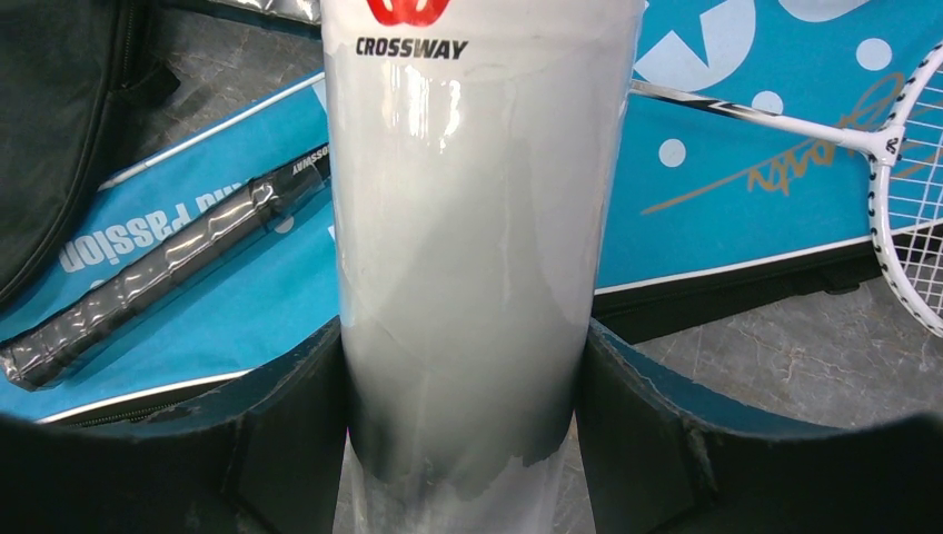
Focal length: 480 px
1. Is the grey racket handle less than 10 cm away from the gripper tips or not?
No
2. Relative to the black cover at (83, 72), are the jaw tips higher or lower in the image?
Lower
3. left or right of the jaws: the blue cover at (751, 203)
right
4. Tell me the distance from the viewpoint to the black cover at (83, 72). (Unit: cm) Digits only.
23.6
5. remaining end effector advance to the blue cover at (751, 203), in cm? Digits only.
11.8
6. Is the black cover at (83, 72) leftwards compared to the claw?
Yes
